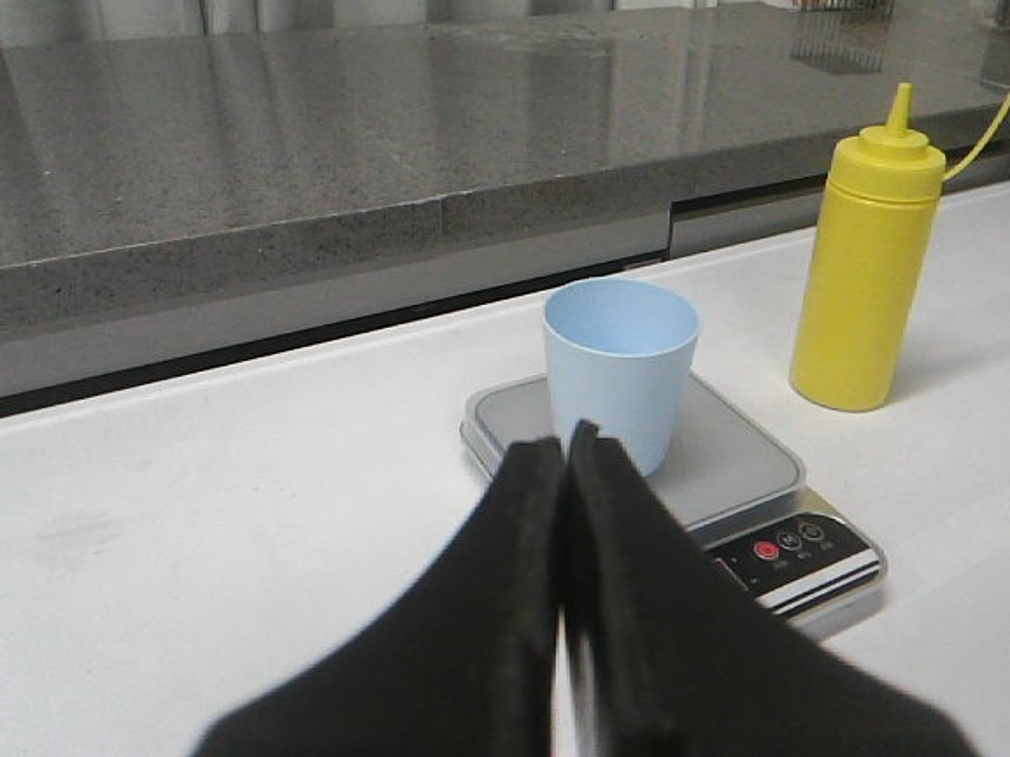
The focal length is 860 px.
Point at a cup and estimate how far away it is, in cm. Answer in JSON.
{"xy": [621, 335], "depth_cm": 45.0}
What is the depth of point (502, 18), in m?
1.28
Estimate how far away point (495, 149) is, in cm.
69.8
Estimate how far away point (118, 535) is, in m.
0.44
